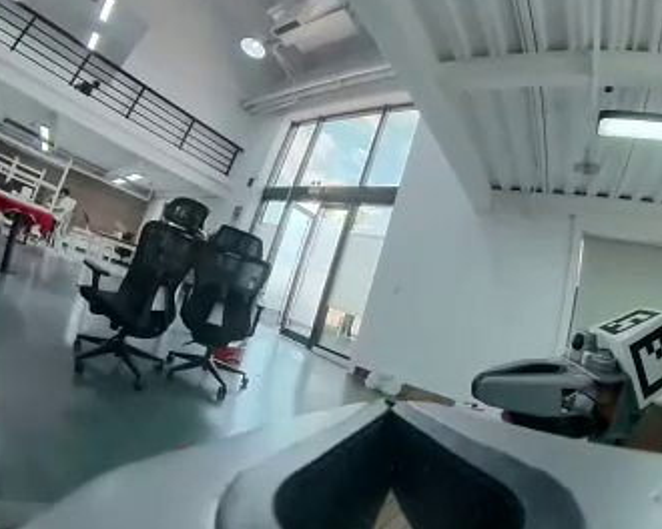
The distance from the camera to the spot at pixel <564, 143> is 1.95 metres.
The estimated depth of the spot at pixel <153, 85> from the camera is 5.37 metres.
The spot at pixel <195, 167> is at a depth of 6.38 metres.
